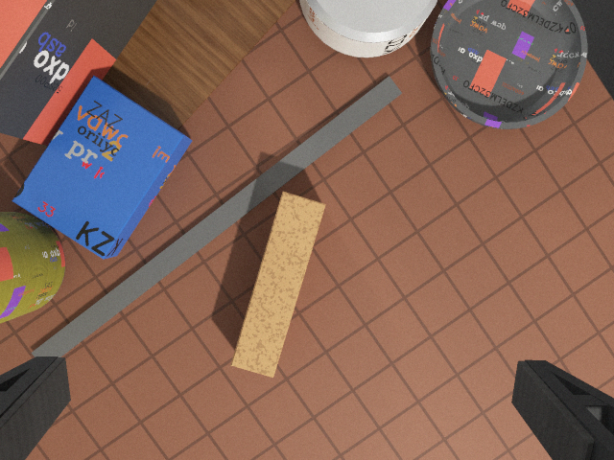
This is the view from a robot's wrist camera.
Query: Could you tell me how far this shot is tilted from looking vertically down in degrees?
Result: 3
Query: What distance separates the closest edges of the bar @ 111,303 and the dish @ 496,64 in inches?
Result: 0.9
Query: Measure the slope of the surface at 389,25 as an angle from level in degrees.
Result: 1
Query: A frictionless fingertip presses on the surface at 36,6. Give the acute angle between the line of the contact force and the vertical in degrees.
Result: 0
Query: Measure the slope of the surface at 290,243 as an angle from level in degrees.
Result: 0
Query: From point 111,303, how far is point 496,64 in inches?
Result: 11.6
